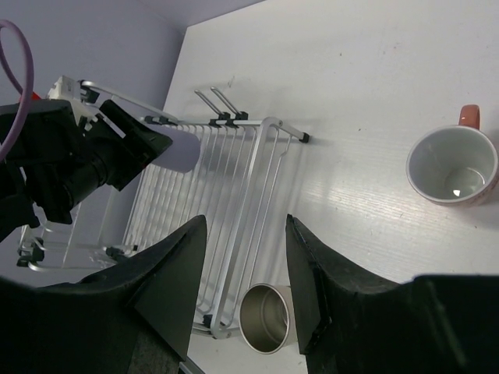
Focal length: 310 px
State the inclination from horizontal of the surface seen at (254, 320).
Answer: 83°
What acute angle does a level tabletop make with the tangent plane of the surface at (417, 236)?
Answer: 0°
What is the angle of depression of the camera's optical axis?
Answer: 45°
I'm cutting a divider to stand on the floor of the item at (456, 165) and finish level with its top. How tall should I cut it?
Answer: 85 millimetres
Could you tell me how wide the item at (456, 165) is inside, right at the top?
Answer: 62 millimetres
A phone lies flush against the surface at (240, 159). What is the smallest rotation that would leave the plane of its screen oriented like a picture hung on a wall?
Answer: 89°
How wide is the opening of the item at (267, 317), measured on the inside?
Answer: 70 millimetres
